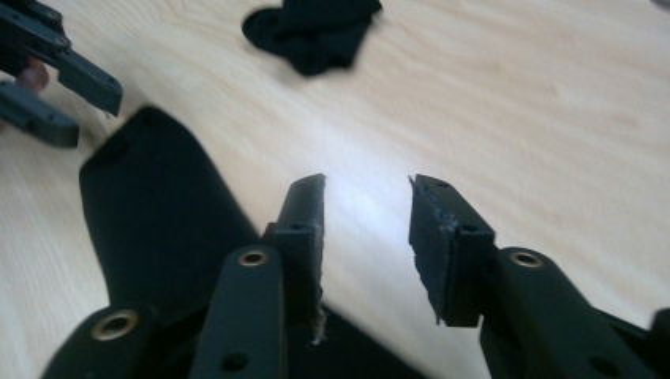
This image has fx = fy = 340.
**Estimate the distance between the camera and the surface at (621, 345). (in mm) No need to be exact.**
50 millimeters

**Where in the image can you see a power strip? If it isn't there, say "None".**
None

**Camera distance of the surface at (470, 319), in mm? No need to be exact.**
79 millimeters

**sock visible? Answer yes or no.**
Yes

